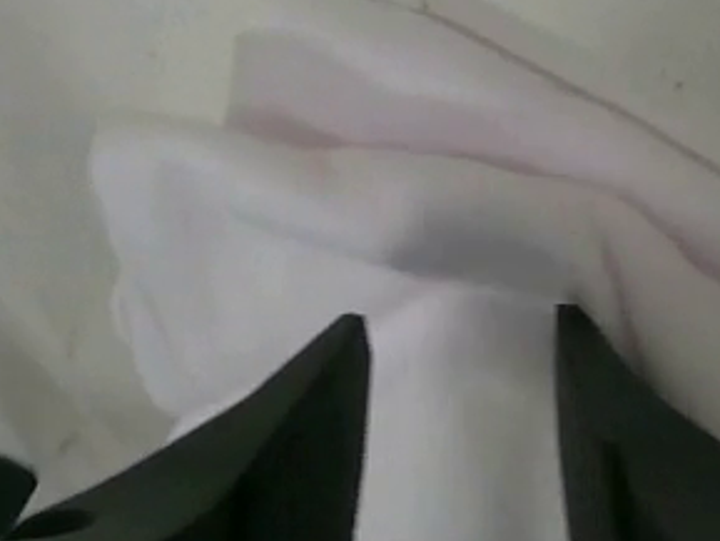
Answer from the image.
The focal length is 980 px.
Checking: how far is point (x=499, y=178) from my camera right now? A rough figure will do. 6 in.
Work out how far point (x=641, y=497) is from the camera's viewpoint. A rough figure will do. 3 in.
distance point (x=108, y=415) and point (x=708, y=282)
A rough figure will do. 10 in.
